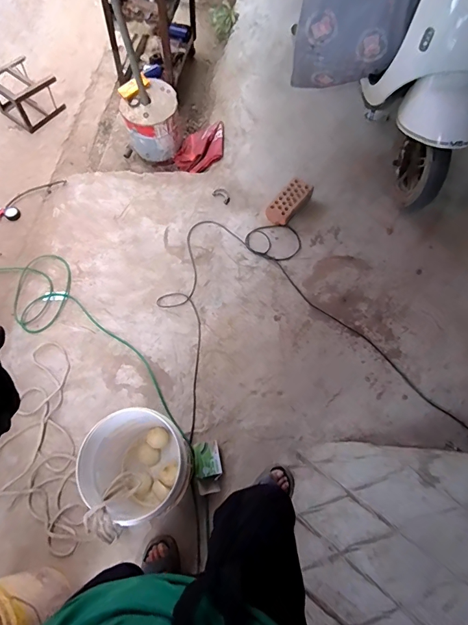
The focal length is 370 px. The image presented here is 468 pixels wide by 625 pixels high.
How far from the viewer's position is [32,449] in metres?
1.425

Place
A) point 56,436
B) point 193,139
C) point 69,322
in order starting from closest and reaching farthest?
1. point 56,436
2. point 69,322
3. point 193,139

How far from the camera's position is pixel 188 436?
4.550ft

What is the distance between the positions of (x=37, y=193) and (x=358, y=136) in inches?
68.27

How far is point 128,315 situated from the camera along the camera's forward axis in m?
1.626

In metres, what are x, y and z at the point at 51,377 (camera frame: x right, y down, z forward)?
(-0.757, 0.268, 1.536)

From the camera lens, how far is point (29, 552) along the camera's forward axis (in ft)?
4.231

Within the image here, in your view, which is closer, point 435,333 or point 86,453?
point 86,453

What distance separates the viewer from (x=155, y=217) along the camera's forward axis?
1.828m

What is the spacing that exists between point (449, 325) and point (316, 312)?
0.519 metres

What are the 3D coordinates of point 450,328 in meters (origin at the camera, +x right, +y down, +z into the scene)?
(0.854, 0.061, 1.494)

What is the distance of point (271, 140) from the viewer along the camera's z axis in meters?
1.890

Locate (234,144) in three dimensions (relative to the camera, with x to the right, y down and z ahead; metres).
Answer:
(0.001, -0.884, 1.947)

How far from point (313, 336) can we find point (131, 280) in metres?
0.840

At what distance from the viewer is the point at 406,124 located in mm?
1454

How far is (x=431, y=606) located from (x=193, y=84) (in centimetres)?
286.6

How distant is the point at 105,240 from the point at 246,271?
73.3 centimetres

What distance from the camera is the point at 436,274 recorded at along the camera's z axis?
63.45 inches

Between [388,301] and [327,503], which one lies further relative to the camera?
[388,301]

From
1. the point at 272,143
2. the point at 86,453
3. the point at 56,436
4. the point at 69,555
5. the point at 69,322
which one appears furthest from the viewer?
the point at 272,143

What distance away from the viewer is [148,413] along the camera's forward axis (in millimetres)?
1169

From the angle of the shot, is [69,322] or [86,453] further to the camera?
[69,322]

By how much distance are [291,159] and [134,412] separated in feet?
4.620
